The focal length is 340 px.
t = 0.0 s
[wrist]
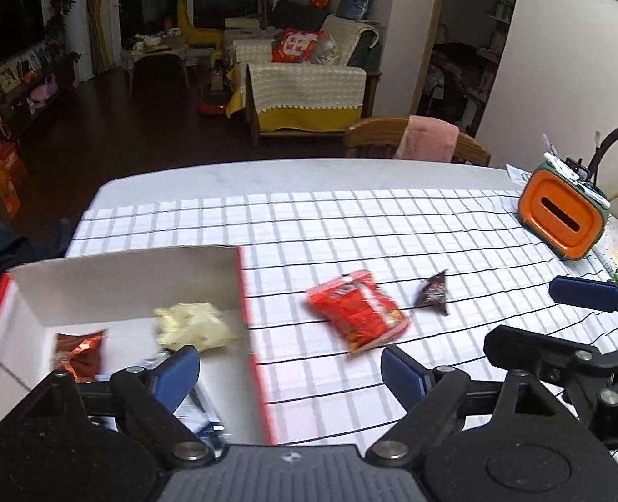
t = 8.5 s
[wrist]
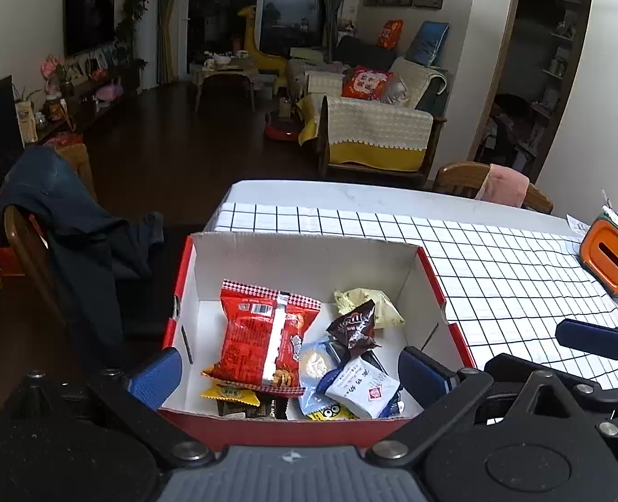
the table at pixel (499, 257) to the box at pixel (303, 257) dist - 43.7 cm
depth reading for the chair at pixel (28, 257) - 50.2 cm
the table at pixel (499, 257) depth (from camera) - 60.9 cm
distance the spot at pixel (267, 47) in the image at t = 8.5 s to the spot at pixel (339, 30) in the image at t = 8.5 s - 103.3 cm
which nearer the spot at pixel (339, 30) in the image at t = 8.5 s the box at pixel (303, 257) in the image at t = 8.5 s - the box at pixel (303, 257) in the image at t = 8.5 s
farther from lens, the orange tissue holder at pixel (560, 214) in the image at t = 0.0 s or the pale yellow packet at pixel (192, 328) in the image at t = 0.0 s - the orange tissue holder
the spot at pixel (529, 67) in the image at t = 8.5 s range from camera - 277.4 cm
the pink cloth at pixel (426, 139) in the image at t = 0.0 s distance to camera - 86.3 cm
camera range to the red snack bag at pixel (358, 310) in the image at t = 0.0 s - 38.6 cm
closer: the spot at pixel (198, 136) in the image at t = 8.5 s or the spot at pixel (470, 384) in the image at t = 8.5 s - the spot at pixel (470, 384) in the image at t = 8.5 s
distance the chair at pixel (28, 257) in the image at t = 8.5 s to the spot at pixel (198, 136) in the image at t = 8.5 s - 234.5 cm
